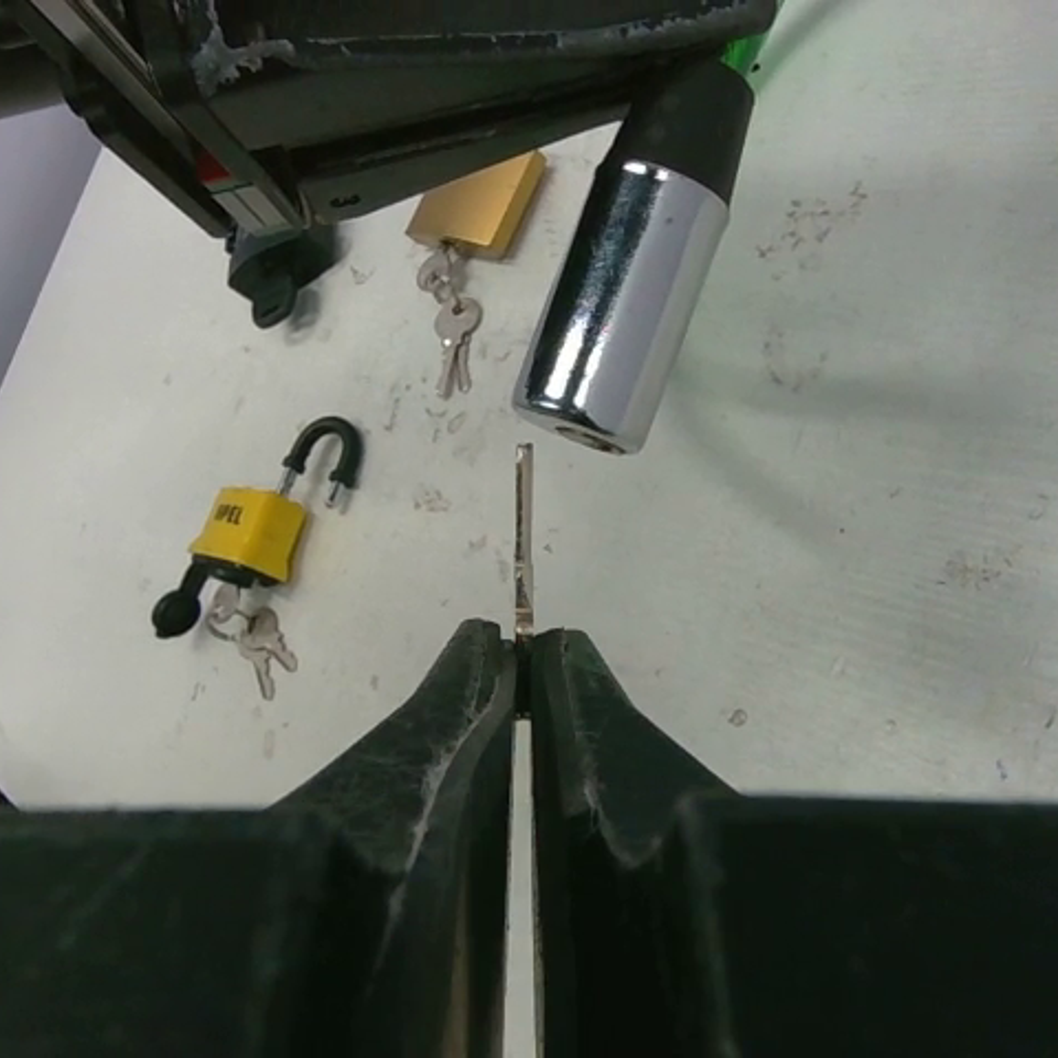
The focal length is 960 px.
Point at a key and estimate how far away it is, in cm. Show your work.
Location: (461, 314)
Endpoints: (445, 398), (461, 295)
Apparent size = sqrt((461 - 445)**2 + (398 - 295)**2) = 104 px
Actual size ~ 4.5 cm
Depth = focal length * actual size / apparent size = 960 * 4.5 / 104 = 41.5 cm
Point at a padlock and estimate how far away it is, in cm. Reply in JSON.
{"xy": [247, 541], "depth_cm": 40.1}
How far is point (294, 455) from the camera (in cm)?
42.0
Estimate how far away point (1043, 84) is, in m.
0.275
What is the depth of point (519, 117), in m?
0.151
